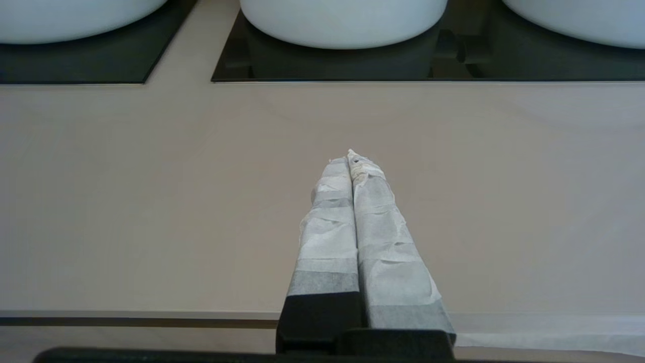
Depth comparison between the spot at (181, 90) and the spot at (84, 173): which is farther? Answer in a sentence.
The spot at (181, 90) is the farther one.
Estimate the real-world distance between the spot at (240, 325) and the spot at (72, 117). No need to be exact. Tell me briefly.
About 304 millimeters, straight-line.
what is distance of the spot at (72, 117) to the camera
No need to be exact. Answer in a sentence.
The spot at (72, 117) sits about 347 millimeters away.
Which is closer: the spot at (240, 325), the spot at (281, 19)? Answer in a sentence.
The spot at (240, 325) is nearer.
